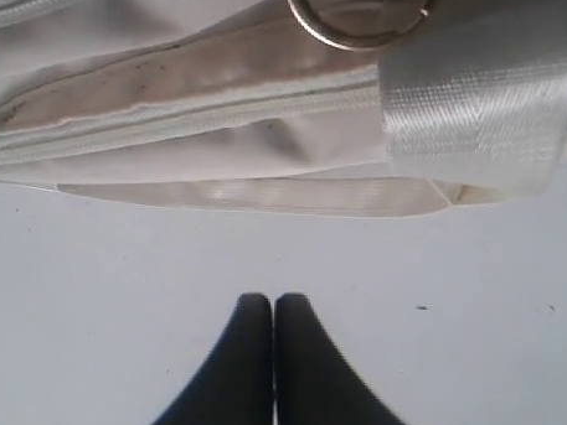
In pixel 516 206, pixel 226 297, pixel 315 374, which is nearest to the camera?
pixel 315 374

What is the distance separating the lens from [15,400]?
1.577 feet

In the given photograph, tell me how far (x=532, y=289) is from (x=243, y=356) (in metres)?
0.228

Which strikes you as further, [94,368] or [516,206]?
[94,368]

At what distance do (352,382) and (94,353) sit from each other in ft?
1.226

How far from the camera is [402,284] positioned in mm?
311

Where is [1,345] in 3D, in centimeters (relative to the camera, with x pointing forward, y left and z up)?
(46.8, 21.4, -10.1)

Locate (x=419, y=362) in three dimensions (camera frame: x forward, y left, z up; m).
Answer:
(0.322, -0.070, -0.076)

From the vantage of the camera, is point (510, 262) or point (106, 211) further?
point (106, 211)

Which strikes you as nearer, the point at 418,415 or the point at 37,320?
the point at 418,415

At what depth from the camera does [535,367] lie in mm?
298

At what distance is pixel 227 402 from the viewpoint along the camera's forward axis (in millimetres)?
80

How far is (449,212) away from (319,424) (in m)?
0.228

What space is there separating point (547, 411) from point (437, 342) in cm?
5.7

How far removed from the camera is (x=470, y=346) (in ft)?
1.009

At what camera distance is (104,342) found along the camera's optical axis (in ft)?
1.371

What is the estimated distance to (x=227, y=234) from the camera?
13.64 inches

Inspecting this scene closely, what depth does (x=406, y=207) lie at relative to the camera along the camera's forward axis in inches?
11.26

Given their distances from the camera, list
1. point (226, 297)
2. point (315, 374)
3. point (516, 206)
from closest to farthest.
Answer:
point (315, 374), point (516, 206), point (226, 297)

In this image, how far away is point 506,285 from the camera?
11.44 inches

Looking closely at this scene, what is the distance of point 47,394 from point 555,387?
13.68 inches

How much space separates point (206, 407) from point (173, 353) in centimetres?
32.7

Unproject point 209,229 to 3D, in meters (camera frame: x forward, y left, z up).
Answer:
(0.351, 0.043, -0.010)
